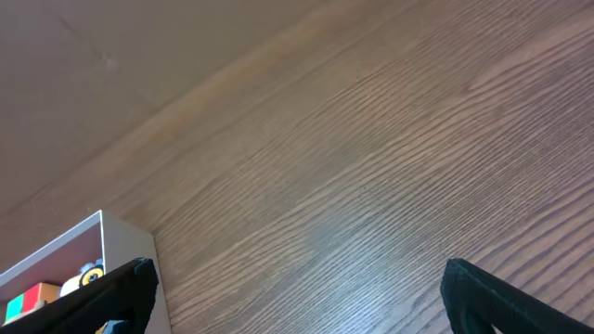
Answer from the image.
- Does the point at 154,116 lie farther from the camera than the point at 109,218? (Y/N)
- Y
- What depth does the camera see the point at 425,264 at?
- Maybe 29.7 cm.
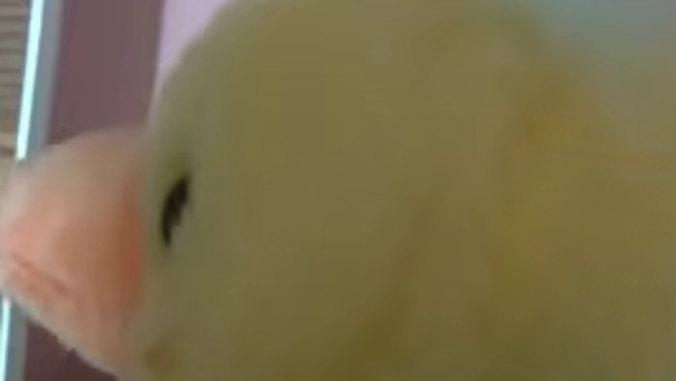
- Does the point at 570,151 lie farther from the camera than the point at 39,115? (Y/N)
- N
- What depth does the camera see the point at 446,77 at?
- Maybe 6.8 cm.
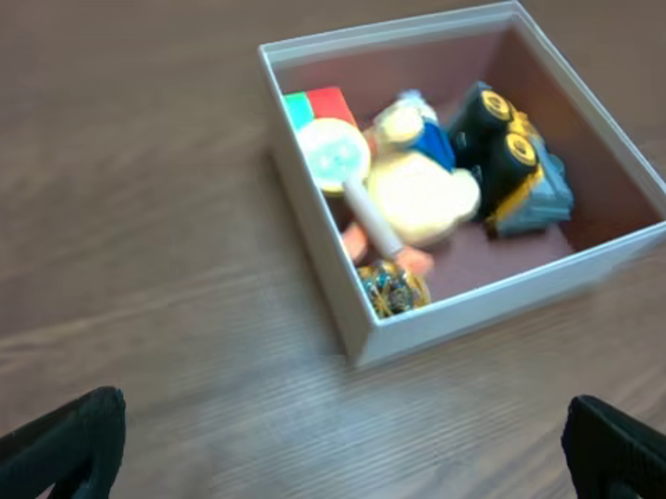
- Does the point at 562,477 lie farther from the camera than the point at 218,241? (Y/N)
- N
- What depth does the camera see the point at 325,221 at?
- Maybe 22.8 cm.
